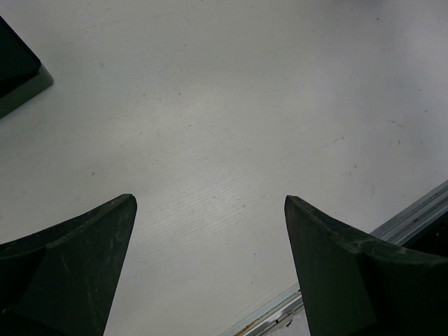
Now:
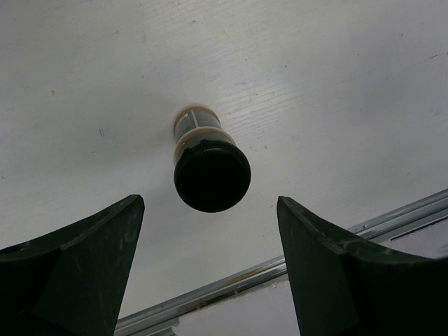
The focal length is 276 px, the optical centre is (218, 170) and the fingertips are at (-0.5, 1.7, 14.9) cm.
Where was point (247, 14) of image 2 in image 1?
[222, 120]
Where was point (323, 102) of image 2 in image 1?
[276, 171]
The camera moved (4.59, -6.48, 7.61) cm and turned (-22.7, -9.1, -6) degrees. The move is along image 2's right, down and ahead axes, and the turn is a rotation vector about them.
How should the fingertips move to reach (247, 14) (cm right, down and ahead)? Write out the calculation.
Match in image 1: (222, 120)
Lens distortion: small
Corrected for the turn = (222, 120) rotated by (22.7, 9.1, 6) degrees = (284, -8)
Parallax in x = 284 - 247 = 37 px
Pixels from centre = 284 - 218 = 66 px
Depth = (focal length × move right - pixels from centre × move ahead) / parallax = (276 × 4.59 - 66 × 7.61) / 37 = (1266.84 - 502.26) / 37 = 764.58 / 37 = 20.7 cm
Right of the camera = (x - centre x) × depth / focal length = (247 - 218) × 20.7 / 276 = 2.2 cm
Down from the camera = (y - centre y) × depth / focal length = (14 - 170) × 20.7 / 276 = -11.7 cm
From the fingertips = (right, down, depth) - fingertips = (2.2, -11.7, 20.7) - (-0.5, 1.7, 14.9) = (2.7, -13.4, 5.8) cm
If I closed now, would that point be between the fingertips? no
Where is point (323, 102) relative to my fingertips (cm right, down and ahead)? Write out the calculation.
Match in image 1: (276, 171)
Lens distortion: small
Corrected for the turn = (276, 171) rotated by (22.7, 9.1, 6) degrees = (337, 62)
Parallax in y = 62 - 102 = -40 px
Pixels from centre = 62 - 170 = -108 px
Depth = (focal length × move down - pixels from centre × move ahead) / parallax = (276 × (-6.48) - (-108) × 7.61) / (-40) = (-1788.48 - (-821.88)) / (-40) = -966.6 / (-40) = 24.2 cm
Right of the camera = (x - centre x) × depth / focal length = (323 - 218) × 24.2 / 276 = 9.2 cm
Down from the camera = (y - centre y) × depth / focal length = (102 - 170) × 24.2 / 276 = -6.0 cm
From the fingertips = (right, down, depth) - fingertips = (9.2, -6.0, 24.2) - (-0.5, 1.7, 14.9) = (9.7, -7.7, 9.3) cm
If I closed now, would that point be between the fingertips? no
